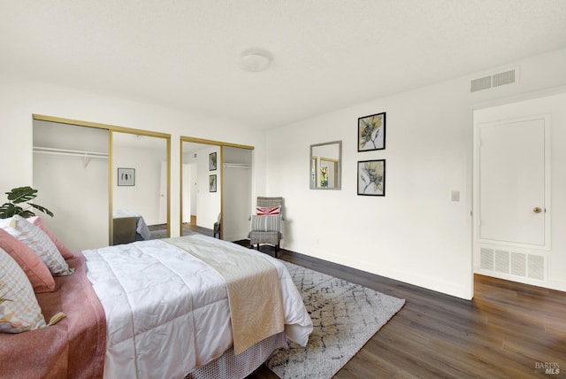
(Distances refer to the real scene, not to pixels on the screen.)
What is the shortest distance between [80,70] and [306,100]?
2.67 metres

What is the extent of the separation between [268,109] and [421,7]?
2560 millimetres

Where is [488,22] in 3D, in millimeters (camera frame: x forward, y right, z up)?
(1889, 1556, 1261)

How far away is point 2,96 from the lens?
2754 mm

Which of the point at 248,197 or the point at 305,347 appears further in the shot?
the point at 248,197

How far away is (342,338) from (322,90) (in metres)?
2.77

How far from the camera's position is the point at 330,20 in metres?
1.88

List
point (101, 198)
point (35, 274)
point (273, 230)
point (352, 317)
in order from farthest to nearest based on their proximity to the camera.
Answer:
point (273, 230) > point (101, 198) > point (352, 317) > point (35, 274)

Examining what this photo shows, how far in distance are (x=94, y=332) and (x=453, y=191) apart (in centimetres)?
336

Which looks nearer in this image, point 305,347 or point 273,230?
point 305,347

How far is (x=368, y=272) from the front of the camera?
3.62 m

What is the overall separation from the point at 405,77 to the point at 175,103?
3.11 meters

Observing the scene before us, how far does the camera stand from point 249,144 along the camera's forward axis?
201 inches

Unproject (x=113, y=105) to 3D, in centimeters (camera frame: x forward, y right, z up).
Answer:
(345, -234, 116)

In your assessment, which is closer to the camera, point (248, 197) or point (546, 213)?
point (546, 213)

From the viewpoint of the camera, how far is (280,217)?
4.60 meters

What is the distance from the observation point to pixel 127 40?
212 cm

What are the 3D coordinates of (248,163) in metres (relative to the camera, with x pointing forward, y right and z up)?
(5.15, -0.72, 0.54)

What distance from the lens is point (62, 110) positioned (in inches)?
122

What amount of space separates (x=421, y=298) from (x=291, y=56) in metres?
2.91

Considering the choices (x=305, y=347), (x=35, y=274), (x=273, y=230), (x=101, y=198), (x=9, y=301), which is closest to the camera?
(x=9, y=301)

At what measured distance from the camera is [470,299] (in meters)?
2.75

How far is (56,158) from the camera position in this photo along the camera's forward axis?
312 cm
